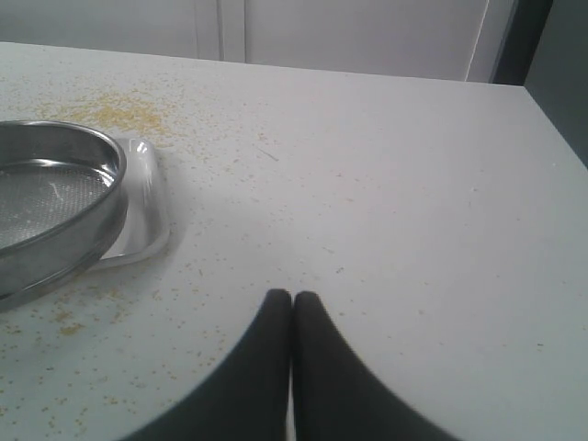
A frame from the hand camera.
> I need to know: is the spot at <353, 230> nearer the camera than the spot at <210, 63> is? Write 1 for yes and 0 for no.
1
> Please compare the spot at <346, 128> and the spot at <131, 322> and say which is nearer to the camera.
Between the spot at <346, 128> and the spot at <131, 322>, the one closer to the camera is the spot at <131, 322>.
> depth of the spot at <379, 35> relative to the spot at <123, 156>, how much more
Taking the spot at <123, 156> as the reference, the spot at <379, 35> is farther away by 61.2 cm.
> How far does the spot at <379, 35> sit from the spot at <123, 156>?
From the spot at <123, 156> to the spot at <379, 35> it is 76.5 cm.
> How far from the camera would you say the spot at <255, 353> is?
The distance from the camera to the spot at <255, 353> is 8.4 cm.
